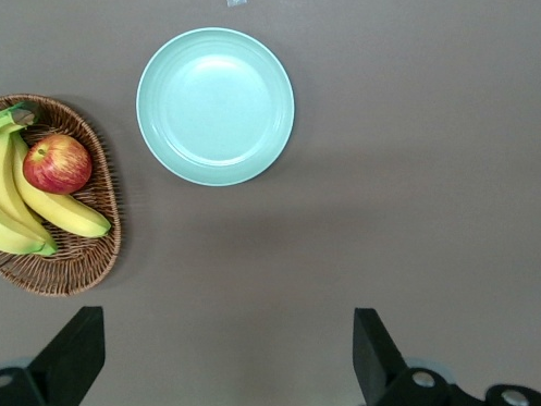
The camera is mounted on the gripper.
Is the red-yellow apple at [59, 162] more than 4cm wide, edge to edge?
Yes.
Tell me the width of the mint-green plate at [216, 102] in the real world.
19.7cm.
